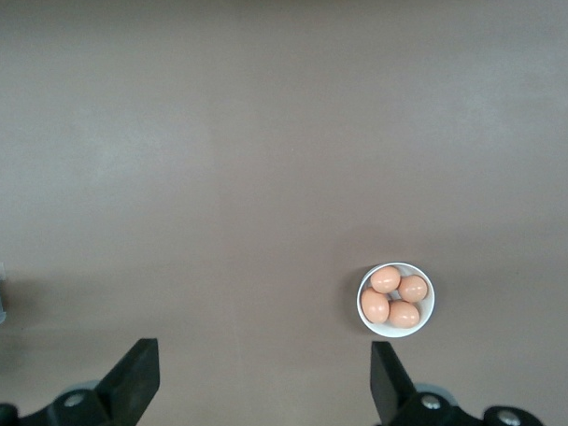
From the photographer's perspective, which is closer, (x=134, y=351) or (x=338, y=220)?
(x=134, y=351)

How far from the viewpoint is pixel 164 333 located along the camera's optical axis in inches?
24.10

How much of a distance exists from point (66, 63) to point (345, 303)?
583mm

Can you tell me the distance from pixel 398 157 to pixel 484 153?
13.6 centimetres

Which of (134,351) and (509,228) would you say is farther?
(509,228)

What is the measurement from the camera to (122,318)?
612mm

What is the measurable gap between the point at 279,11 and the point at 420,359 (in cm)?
60.4

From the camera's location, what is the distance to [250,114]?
1.860 feet

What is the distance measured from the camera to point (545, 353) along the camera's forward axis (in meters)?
0.590

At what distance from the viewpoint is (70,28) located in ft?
1.843

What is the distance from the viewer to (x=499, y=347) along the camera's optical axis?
0.592 meters

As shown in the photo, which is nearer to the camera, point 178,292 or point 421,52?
point 421,52

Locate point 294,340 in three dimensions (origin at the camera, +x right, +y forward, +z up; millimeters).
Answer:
(18, 605, -215)

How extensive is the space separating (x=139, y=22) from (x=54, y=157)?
0.252 meters

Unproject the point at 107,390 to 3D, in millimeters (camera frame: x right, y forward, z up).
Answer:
(-55, 113, -56)

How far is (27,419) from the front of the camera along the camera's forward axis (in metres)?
0.105

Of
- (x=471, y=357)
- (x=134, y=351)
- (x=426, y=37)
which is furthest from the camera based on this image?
(x=471, y=357)

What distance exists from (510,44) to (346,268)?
1.404 ft

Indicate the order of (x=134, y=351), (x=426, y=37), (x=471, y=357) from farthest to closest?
(x=471, y=357)
(x=426, y=37)
(x=134, y=351)

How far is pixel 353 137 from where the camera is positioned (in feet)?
1.855

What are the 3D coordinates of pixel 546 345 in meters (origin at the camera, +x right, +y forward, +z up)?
(0.441, 0.589, -0.222)

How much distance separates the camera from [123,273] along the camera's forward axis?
0.603 m

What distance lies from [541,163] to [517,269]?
17.3 centimetres
